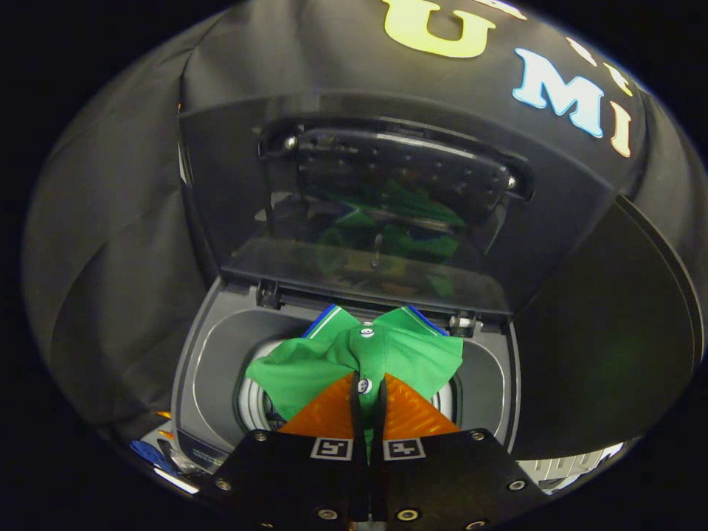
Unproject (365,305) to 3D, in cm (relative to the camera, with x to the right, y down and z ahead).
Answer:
(1.2, 5.2, 26.7)

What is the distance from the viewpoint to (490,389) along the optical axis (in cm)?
21.7

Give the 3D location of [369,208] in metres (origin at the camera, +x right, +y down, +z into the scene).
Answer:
(0.012, -0.057, 0.203)

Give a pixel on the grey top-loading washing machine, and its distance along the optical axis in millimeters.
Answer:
(207, 383), 201 millimeters

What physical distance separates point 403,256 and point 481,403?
0.22 m

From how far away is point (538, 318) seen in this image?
26.5cm

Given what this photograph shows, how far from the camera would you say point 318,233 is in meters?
0.23

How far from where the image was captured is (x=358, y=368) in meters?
0.14

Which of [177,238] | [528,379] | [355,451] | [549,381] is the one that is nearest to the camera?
[355,451]

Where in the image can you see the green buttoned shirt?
[310,369]

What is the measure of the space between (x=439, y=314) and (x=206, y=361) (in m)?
0.28

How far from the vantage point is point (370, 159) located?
167 millimetres

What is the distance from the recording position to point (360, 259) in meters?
0.25

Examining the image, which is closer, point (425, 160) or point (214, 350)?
point (425, 160)

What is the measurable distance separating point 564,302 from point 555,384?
0.13 meters

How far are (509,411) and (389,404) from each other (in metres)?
0.22

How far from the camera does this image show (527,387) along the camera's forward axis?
231 mm

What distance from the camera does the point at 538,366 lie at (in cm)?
23.3
